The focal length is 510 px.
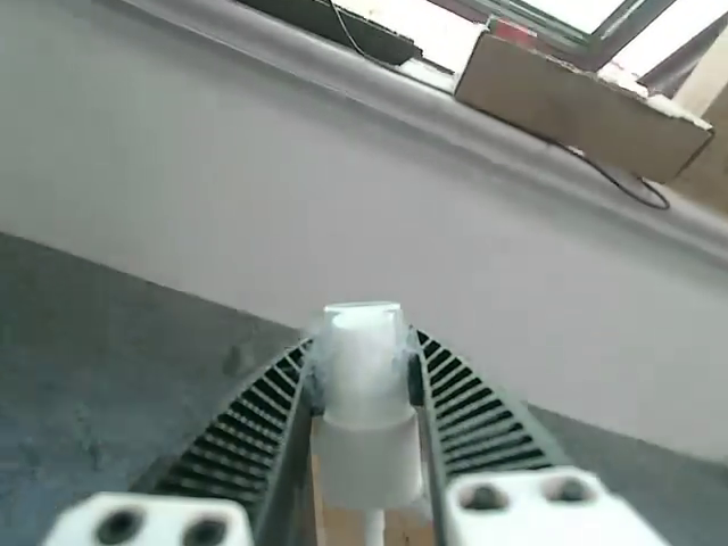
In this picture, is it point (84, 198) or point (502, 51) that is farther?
point (84, 198)

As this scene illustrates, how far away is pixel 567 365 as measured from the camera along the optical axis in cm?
54.3

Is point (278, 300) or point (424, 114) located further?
point (278, 300)

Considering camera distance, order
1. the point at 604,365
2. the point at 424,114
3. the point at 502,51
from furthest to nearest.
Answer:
1. the point at 604,365
2. the point at 424,114
3. the point at 502,51

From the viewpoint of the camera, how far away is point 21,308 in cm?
41.6

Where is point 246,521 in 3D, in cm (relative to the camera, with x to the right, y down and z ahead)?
(-1.7, 3.6, 7.5)

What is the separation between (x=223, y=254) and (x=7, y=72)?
8.56 inches

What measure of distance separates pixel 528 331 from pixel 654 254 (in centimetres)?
13.6

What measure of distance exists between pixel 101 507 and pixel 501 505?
0.058 m

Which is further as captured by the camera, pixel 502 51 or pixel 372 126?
pixel 372 126

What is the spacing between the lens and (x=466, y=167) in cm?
43.6

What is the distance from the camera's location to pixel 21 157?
1.414 ft

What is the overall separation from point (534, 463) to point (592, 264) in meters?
0.443

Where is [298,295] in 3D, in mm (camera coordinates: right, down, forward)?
(-62, 23, 496)

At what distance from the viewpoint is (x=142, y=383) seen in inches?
15.80

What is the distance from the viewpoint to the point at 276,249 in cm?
47.4

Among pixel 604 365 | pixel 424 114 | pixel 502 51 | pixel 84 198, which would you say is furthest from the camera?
pixel 604 365

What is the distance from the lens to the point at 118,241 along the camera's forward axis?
0.468 meters

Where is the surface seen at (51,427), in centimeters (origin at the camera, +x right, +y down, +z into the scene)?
(-20.7, 10.3, 34.2)

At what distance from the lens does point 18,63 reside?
1.301 ft

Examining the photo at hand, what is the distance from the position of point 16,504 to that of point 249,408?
0.280 m

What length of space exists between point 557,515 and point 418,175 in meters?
0.387

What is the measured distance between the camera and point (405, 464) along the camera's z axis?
0.122 metres
